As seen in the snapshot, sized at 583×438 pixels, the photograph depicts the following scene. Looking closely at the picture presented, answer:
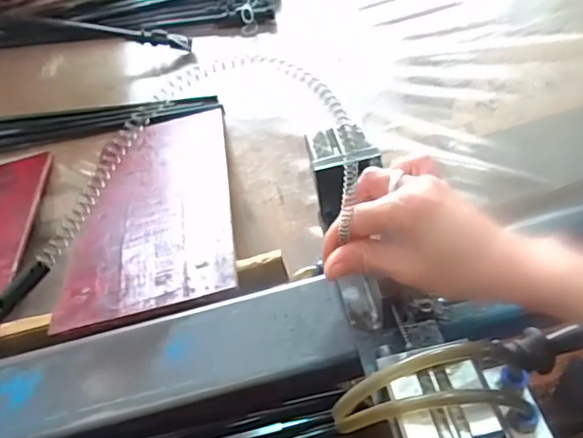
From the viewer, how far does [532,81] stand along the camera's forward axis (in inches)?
26.32

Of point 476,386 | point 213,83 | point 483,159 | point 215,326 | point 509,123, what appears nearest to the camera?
point 476,386

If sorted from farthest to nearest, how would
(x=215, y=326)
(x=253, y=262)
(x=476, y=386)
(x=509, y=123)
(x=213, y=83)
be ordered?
(x=213, y=83)
(x=509, y=123)
(x=253, y=262)
(x=215, y=326)
(x=476, y=386)

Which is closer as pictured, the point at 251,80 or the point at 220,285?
the point at 220,285

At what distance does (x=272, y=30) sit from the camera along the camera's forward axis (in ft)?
2.978

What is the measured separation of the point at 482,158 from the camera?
1.998 feet

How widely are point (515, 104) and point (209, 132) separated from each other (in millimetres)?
394

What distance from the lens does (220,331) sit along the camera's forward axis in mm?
416

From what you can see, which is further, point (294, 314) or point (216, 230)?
point (216, 230)

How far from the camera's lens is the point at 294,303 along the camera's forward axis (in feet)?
1.375

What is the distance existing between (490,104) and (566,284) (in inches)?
17.76

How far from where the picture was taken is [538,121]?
0.657 meters

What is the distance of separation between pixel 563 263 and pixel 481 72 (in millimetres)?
515

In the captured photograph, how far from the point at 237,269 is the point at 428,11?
77.2cm

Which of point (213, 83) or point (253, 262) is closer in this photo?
point (253, 262)

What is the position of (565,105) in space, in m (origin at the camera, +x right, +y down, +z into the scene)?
(0.339, -0.141, 0.643)

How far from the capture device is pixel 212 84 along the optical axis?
863 millimetres

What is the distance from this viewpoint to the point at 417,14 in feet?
3.319

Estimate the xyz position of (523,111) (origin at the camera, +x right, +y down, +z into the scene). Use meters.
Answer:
(0.296, -0.137, 0.663)

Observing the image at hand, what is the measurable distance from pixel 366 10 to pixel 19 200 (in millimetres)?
730

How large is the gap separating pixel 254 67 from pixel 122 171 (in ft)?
1.208

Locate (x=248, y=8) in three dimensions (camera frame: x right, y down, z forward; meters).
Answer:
(-0.072, -0.358, 0.882)

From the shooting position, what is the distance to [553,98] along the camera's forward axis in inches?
25.58
